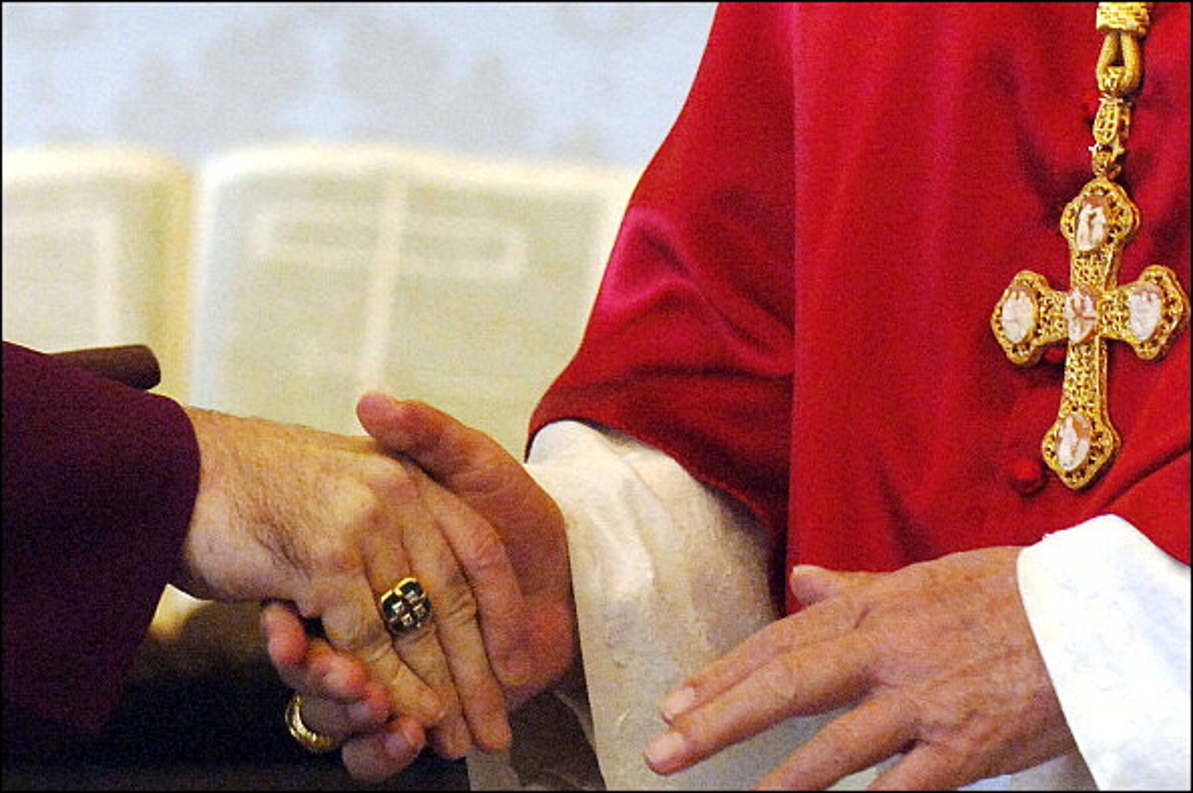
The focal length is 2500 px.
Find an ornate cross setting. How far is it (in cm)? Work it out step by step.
Position in the image: (1091, 324)
Opposite edges: (1067, 484), (1107, 179)
Size in pixels = sqrt((1107 - 1067)^2 + (484 - 179)^2) = 308 px
Physical size ≈ 14.9 cm
Depth = focal length * physical size / size in pixels = 2500 * 14.9 / 308 = 120.9 cm
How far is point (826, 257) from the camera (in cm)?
130.8
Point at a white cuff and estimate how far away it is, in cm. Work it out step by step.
Position in the image: (1115, 649)
Opposite edges: (1081, 524), (1151, 787)
Size in pixels = sqrt((1151 - 1081)^2 + (787 - 524)^2) = 272 px
Physical size ≈ 11.8 cm
Depth = focal length * physical size / size in pixels = 2500 * 11.8 / 272 = 108.5 cm
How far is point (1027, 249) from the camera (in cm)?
125.0
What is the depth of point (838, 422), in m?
1.301
